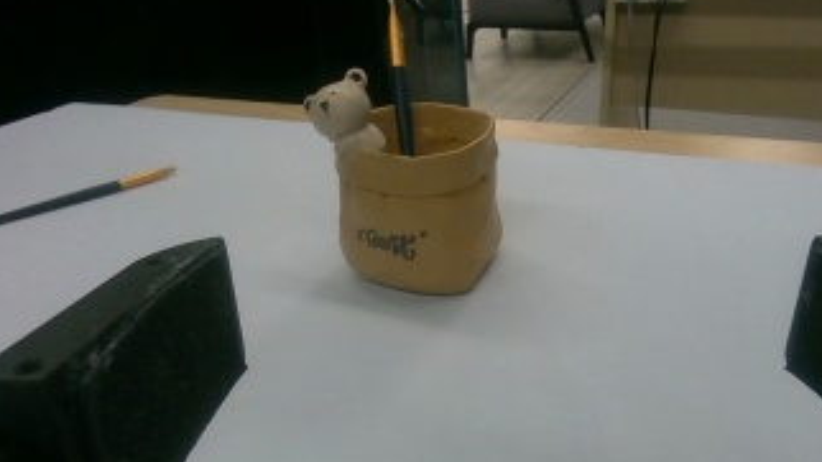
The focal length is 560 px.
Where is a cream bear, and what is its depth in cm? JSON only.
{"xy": [338, 108], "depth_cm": 24.3}
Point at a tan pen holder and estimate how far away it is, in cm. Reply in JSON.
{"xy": [419, 220], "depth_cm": 25.7}
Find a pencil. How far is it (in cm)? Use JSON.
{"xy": [146, 177], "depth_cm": 43.0}
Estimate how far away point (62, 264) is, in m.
0.338
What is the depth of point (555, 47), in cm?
370.8
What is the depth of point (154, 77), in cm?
141.6
